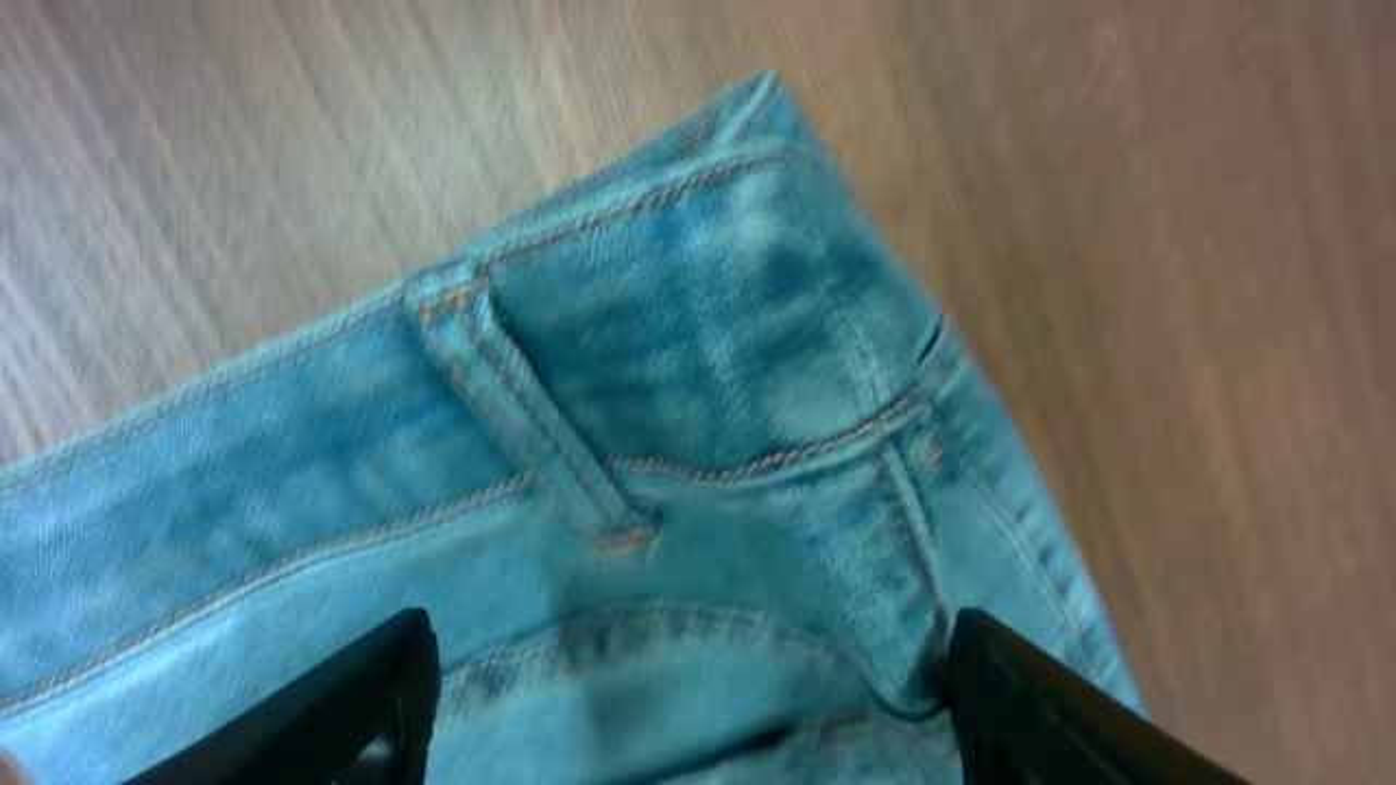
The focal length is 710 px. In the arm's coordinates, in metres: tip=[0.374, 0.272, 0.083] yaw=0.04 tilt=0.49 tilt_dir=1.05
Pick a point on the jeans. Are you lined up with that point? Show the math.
Jeans: pixel (642, 445)
Going straight down, the gripper lands at: (599, 507)
Gap right in the picture ≈ 0.011 m
Gap up in the picture ≈ 0.017 m
Picture right, in the arm's axes = (cos(yaw), sin(yaw)) = (cos(0.04), sin(0.04)) = (0.999, 0.040)
Picture up, in the arm's axes = (-sin(yaw), cos(yaw)) = (-0.040, 0.999)
Move = gap right * picture right + gap up * picture up = 0.011 * (0.999, 0.040) + 0.017 * (-0.040, 0.999) = (0.010, 0.017) m
New position = tip + move = (0.374, 0.272) + (0.010, 0.017) = (0.384, 0.289) m
Distance to move = sqrt(0.010^2 + 0.017^2) = 0.01972 m
Lined up (within 0.02 m)? 0.01972 < 0.02, so yes
